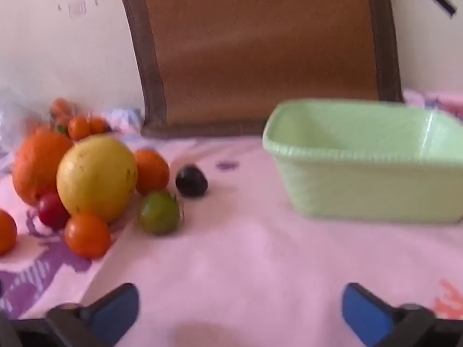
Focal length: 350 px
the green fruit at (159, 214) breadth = 0.03 meters.
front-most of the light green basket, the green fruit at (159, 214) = The light green basket.
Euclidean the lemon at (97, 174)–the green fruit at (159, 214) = 0.05 meters.
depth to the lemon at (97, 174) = 0.21 meters.
